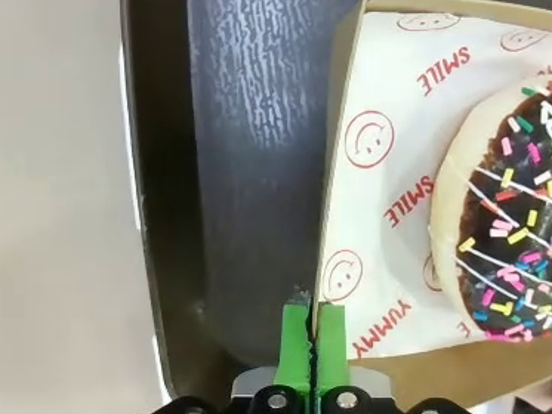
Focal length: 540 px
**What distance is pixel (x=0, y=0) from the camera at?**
41.2 cm

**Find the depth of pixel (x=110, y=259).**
47.5 cm

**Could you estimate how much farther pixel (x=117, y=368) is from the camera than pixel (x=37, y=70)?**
8.2 cm

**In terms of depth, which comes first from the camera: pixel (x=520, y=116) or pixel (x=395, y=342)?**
pixel (x=520, y=116)

